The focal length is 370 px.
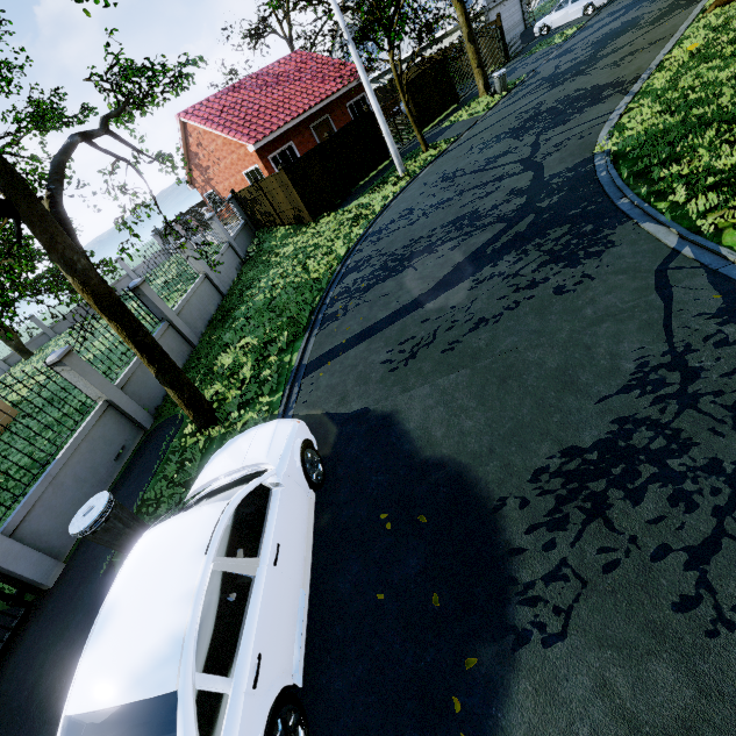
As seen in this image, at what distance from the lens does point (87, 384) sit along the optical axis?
8285 mm

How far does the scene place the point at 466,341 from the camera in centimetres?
602

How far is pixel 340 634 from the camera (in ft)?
12.1

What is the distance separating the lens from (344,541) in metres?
4.42

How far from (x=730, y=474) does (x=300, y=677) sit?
411cm

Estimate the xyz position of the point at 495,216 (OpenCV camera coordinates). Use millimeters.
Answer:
(3048, -3615, 8860)

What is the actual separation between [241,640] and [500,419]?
11.5 feet

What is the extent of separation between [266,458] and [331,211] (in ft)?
49.6

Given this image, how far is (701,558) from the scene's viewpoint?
286 centimetres

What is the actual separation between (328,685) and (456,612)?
1357 mm

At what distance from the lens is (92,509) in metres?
5.44

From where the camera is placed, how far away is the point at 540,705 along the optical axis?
2.70m

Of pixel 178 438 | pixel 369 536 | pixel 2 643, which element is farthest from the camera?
pixel 178 438

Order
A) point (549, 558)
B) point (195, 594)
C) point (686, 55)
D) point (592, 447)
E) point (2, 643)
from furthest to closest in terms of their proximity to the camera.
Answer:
point (686, 55) > point (2, 643) > point (592, 447) > point (549, 558) > point (195, 594)

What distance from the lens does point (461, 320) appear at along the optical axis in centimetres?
650

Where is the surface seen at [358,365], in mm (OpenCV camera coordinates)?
(-175, -53, 6995)

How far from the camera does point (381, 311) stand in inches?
320

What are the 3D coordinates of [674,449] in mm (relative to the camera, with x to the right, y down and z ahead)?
(2863, 754, 3489)

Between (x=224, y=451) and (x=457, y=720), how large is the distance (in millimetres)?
4027

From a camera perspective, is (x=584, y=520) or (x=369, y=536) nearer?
(x=584, y=520)

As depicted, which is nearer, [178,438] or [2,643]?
[2,643]

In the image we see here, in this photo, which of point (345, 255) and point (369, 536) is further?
point (345, 255)

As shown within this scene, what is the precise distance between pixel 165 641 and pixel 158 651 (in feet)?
0.24
